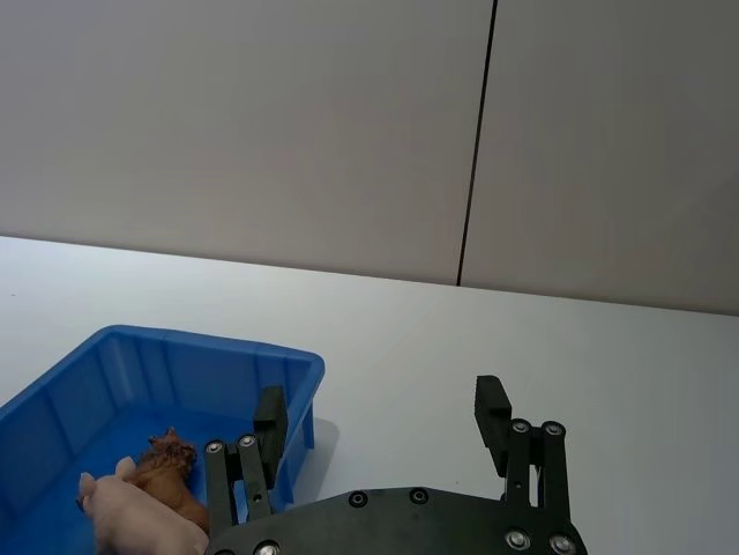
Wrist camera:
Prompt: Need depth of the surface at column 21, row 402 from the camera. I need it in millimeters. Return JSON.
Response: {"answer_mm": 277}

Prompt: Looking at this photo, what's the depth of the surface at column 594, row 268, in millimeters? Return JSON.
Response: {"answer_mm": 527}

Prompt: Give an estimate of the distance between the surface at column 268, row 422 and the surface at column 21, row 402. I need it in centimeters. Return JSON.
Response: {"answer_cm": 22}

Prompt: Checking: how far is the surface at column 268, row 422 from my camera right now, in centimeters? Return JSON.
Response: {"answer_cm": 16}

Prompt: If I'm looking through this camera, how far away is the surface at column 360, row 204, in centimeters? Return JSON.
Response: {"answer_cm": 55}

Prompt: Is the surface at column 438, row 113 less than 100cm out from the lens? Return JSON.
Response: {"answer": true}

